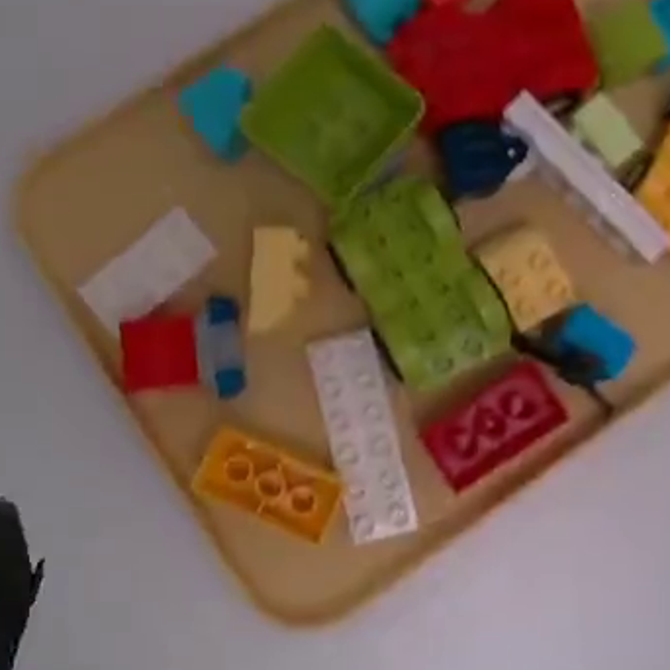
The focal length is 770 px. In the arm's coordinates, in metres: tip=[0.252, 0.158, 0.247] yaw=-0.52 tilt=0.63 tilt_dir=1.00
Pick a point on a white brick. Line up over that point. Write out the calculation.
White brick: at (363, 435)
Where the gripper would land: (382, 435)
Offset right in the picture ≈ -0.009 m
Offset up in the picture ≈ 0.001 m
Picture right, in the arm's axes = (cos(yaw), sin(yaw)) = (cos(-0.52), sin(-0.52)) = (0.868, -0.497)
Picture up, in the arm's axes = (-sin(yaw), cos(yaw)) = (0.497, 0.868)
Move = offset right · picture right + offset up · picture up = -0.009 · (0.868, -0.497) + 0.001 · (0.497, 0.868) = (-0.007, 0.005) m
New position = tip + move = (0.252, 0.158) + (-0.007, 0.005) = (0.245, 0.163) m
Distance to move = √((-0.007)² + 0.005²) = 0.009 m
Lined up to begin with (within 0.02 m)? 0.009 < 0.02, so yes
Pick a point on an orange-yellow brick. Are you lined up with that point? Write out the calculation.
Orange-yellow brick: at (267, 486)
Where the gripper would land: (382, 435)
Offset right in the picture ≈ -0.052 m
Offset up in the picture ≈ -0.022 m
Picture right, in the arm's axes = (cos(yaw), sin(yaw)) = (cos(-0.52), sin(-0.52)) = (0.868, -0.497)
Picture up, in the arm's axes = (-sin(yaw), cos(yaw)) = (0.497, 0.868)
Move = offset right · picture right + offset up · picture up = -0.052 · (0.868, -0.497) + (-0.022) · (0.497, 0.868) = (-0.056, 0.007) m
New position = tip + move = (0.252, 0.158) + (-0.056, 0.007) = (0.196, 0.165) m
Distance to move = √((-0.056)² + 0.007²) = 0.056 m
Lined up (within 0.02 m)? 0.056 ≥ 0.02, so no
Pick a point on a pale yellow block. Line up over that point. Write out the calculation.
Pale yellow block: at (526, 277)
Where the gripper would land: (382, 435)
Offset right in the picture ≈ 0.068 m
Offset up in the picture ≈ 0.074 m
Picture right, in the arm's axes = (cos(yaw), sin(yaw)) = (cos(-0.52), sin(-0.52)) = (0.868, -0.497)
Picture up, in the arm's axes = (-sin(yaw), cos(yaw)) = (0.497, 0.868)
Move = offset right · picture right + offset up · picture up = 0.068 · (0.868, -0.497) + 0.074 · (0.497, 0.868) = (0.096, 0.030) m
New position = tip + move = (0.252, 0.158) + (0.096, 0.030) = (0.348, 0.188) m
Distance to move = √(0.096² + 0.030²) = 0.101 m
Lined up to begin with (within 0.02 m)? 0.101 ≥ 0.02, so no
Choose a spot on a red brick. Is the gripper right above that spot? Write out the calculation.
Red brick: at (492, 424)
Where the gripper would land: (382, 435)
Offset right in the picture ≈ 0.051 m
Offset up in the picture ≈ 0.005 m
Picture right, in the arm's axes = (cos(yaw), sin(yaw)) = (cos(-0.52), sin(-0.52)) = (0.868, -0.497)
Picture up, in the arm's axes = (-sin(yaw), cos(yaw)) = (0.497, 0.868)
Move = offset right · picture right + offset up · picture up = 0.051 · (0.868, -0.497) + 0.005 · (0.497, 0.868) = (0.047, -0.021) m
New position = tip + move = (0.252, 0.158) + (0.047, -0.021) = (0.299, 0.137) m
Distance to move = √(0.047² + (-0.021)²) = 0.051 m
Lined up (within 0.02 m)? 0.051 ≥ 0.02, so no
